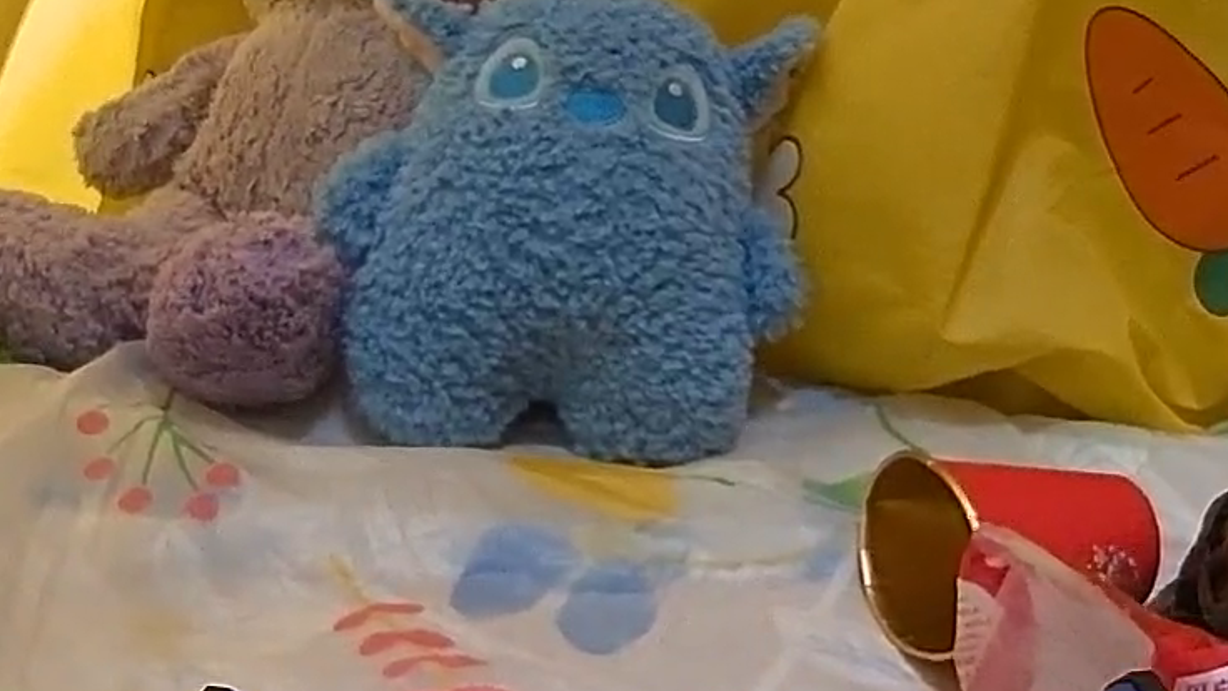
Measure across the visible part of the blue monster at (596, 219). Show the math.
Physical span ~ 19.2 cm
Edge pixels: (321, 196), (785, 236)
Span in the image = sqrt((785 - 321)**2 + (236 - 196)**2) = 466 px
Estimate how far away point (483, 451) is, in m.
0.37
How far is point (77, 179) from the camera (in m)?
0.53
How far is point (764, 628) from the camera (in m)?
0.31
